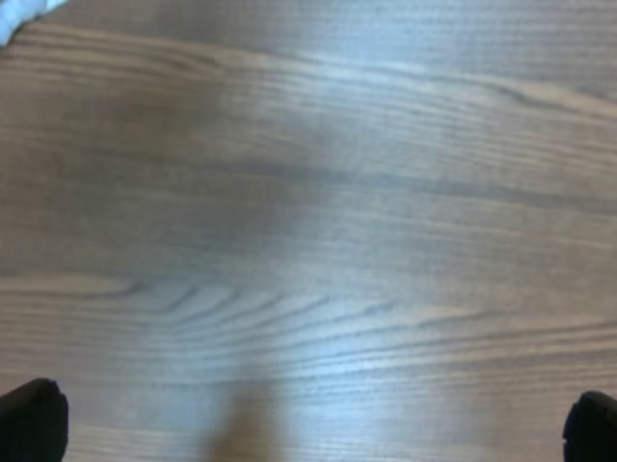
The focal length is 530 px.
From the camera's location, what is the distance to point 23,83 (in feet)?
1.060

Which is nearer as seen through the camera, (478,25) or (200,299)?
(478,25)

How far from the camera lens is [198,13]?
317 millimetres

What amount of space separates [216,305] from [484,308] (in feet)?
0.636

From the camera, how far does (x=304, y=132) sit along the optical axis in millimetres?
341

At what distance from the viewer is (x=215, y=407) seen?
1.302 feet

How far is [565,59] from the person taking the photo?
0.335 meters

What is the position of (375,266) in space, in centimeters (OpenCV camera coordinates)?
(4.7, 2.5, 37.0)

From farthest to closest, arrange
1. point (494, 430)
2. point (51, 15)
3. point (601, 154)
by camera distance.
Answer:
point (494, 430)
point (601, 154)
point (51, 15)

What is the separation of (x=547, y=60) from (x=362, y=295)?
19.9 centimetres

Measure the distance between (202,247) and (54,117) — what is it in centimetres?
12.3

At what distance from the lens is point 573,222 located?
1.209ft

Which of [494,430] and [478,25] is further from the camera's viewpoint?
[494,430]

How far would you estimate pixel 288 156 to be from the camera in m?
0.345

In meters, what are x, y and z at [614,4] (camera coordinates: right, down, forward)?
(0.195, -0.145, 0.327)

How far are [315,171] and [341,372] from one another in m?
0.153

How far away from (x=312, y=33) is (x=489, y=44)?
11.3 cm

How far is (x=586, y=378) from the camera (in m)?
0.407

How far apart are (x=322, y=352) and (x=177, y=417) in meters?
0.119

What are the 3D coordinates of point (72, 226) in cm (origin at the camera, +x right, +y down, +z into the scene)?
(-15.6, -0.3, 35.1)

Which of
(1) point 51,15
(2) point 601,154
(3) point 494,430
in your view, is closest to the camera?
(1) point 51,15

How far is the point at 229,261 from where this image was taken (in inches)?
14.33

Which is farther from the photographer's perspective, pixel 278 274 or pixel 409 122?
pixel 278 274
